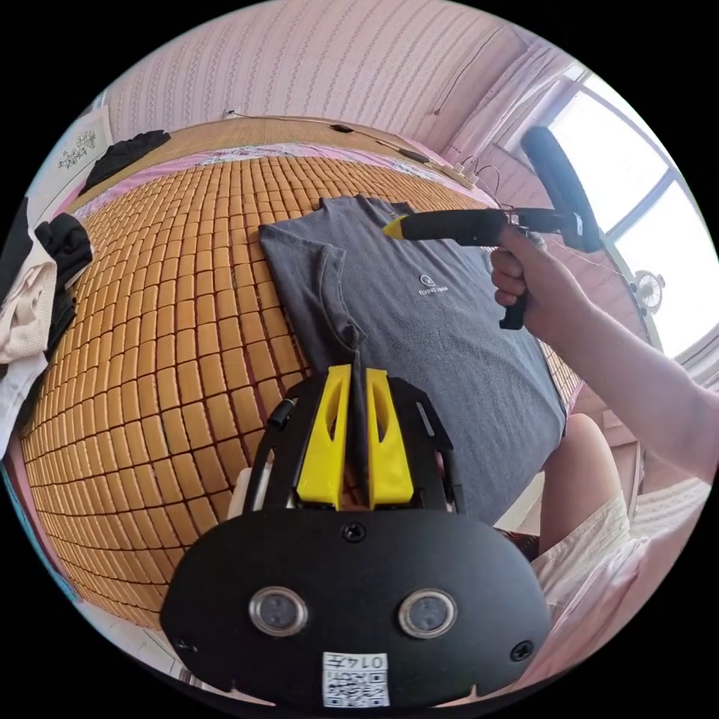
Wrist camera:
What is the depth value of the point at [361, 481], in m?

About 0.214 metres from the camera.

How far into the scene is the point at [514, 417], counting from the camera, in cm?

I'd estimate 31.7 centimetres.

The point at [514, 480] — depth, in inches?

The depth is 10.9 inches.

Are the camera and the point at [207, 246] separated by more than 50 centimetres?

nope

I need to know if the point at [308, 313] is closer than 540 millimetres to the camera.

yep

